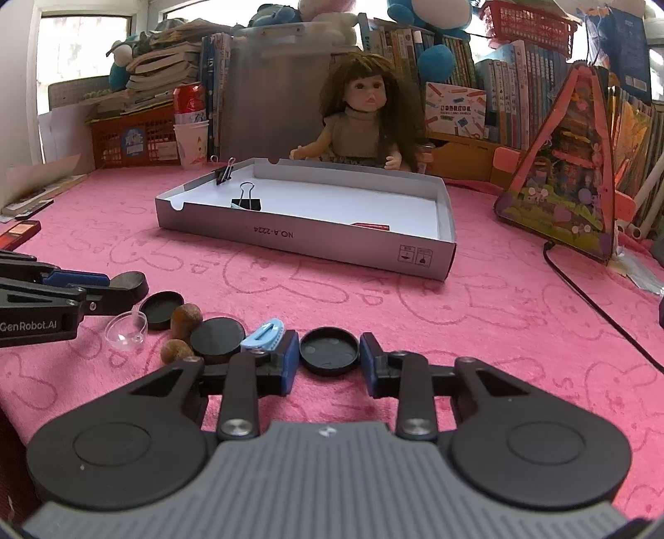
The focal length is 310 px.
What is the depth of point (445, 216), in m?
0.31
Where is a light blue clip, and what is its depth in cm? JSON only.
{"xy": [263, 333], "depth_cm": 17.2}
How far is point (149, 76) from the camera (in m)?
0.53
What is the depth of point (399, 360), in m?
0.10
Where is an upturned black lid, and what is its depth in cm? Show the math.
Pixel: (329, 350)
Edge pixels: (329, 326), (329, 377)
Size in the image = 377 - 326 = 51 px
Real size ≈ 2.7 cm
Distance from the camera = focal length · real size / size in the image = 310 · 2.7 / 51 = 16.4 cm
